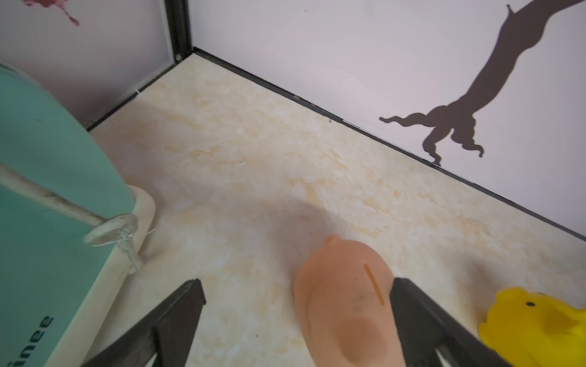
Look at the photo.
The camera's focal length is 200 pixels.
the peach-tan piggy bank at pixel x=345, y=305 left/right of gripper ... Right
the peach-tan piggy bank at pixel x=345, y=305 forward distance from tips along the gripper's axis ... 40 millimeters
